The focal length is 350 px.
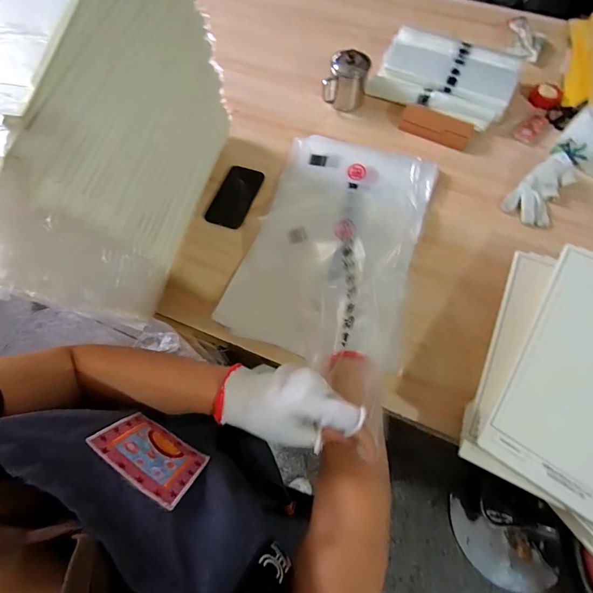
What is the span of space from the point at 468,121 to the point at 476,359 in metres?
0.532

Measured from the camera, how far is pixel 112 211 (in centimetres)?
42.0

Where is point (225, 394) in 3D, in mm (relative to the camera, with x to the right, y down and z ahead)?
(-70, 96, 342)

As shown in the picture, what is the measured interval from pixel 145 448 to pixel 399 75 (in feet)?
2.921

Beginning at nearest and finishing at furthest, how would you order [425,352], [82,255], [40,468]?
[40,468], [82,255], [425,352]

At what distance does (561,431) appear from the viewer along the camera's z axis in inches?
20.78

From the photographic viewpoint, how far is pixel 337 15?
3.177ft

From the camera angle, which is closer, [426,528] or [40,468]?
[40,468]

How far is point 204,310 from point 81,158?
0.318m

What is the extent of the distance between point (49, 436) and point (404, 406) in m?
0.466

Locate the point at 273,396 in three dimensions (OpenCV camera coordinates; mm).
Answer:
(-21, 91, 319)

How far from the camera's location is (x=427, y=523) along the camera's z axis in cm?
118.6

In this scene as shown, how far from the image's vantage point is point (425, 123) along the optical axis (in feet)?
2.613

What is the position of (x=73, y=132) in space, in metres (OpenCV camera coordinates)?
(-0.218, -0.160, 0.343)

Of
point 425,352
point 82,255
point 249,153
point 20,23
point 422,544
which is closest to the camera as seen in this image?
point 20,23

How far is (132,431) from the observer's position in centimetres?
29.7

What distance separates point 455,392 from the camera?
1.837 feet

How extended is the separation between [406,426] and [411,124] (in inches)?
43.04

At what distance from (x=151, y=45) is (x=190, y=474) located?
47.8cm

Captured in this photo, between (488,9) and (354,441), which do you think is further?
(488,9)

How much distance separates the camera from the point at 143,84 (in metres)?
0.431

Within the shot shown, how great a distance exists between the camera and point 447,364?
1.901ft

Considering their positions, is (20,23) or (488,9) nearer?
(20,23)
